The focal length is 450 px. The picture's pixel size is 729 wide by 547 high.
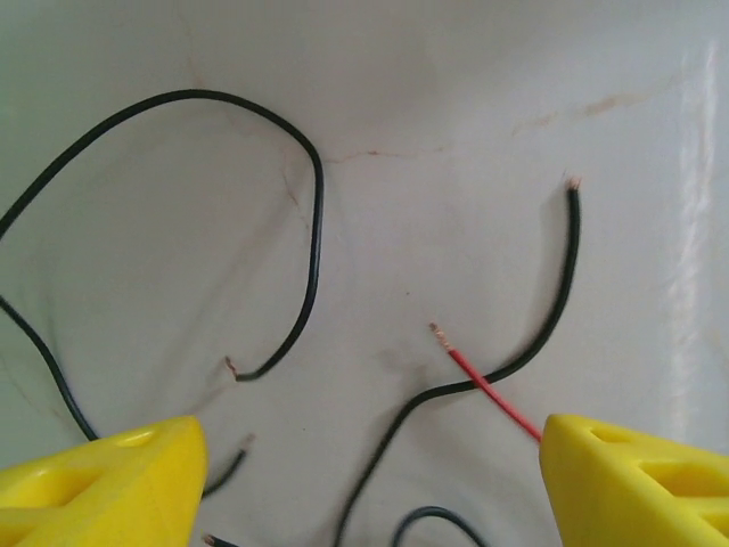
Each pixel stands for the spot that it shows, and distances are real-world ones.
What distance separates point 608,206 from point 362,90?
3.60 inches

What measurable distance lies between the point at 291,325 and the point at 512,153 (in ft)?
0.33

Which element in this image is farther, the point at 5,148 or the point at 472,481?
the point at 5,148

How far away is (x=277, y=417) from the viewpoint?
17.9cm

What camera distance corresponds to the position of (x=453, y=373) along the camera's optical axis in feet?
0.53

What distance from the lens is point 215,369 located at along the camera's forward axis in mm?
183

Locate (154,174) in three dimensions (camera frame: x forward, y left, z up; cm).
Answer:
(18.1, 8.6, 4.0)

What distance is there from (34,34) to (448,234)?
0.19m

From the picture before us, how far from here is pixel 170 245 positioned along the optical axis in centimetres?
18.2

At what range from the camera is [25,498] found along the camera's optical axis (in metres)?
0.06

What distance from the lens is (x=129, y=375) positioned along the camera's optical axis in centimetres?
19.4

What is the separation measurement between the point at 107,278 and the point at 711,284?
225 mm

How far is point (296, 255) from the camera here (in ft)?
0.56

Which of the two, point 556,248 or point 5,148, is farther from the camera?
point 5,148

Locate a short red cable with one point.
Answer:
(513, 413)

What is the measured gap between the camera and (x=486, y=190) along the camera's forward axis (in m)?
0.15

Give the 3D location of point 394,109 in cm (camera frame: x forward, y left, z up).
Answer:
(15.6, -1.0, 5.7)

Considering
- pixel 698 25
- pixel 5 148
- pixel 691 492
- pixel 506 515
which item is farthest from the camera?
pixel 5 148
